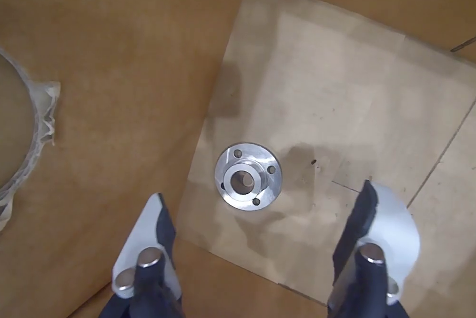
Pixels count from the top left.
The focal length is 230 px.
**I need the width of the round metal flange near [248, 173].**
0.055 m

**I want to know how far the round metal flange near [248, 173] is from the camera.**
0.182 m

